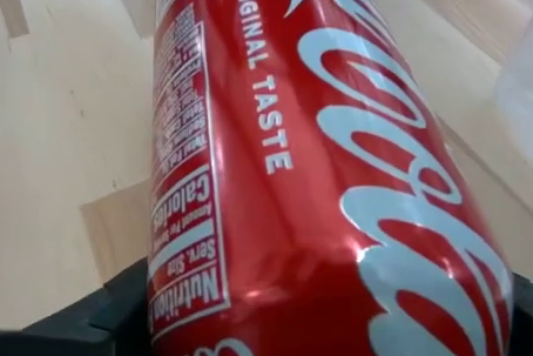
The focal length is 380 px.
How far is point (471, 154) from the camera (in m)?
0.138
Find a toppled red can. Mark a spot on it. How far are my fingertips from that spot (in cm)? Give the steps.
Where the fingertips would meet: at (298, 254), depth ≈ 10.9 cm
Toppled red can: at (331, 279), depth ≈ 5.3 cm
Forward = object depth - fingertip depth = 5.3 - 10.9 = -5.6 cm
Right of the fingertips ≈ -0.1 cm
Down from the fingertips ≈ -0.6 cm
Straight-line distance = √(forward² + right² + down²) = √((-5.6)² + (-0.1)² + (-0.6)²) = 5.6 cm
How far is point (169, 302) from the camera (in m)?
0.063
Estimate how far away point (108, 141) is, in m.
0.140
